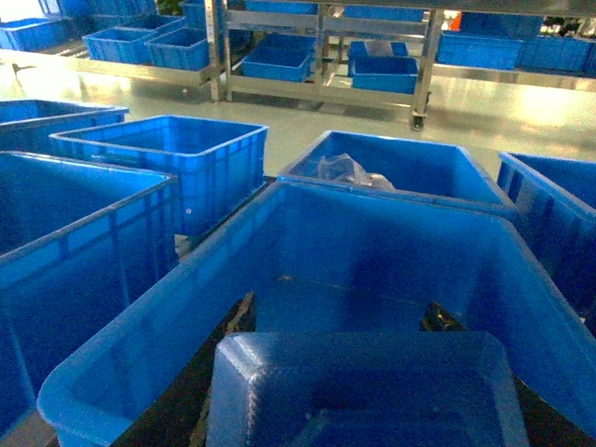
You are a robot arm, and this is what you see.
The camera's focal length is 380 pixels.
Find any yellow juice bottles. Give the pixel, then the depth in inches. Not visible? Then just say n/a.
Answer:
n/a
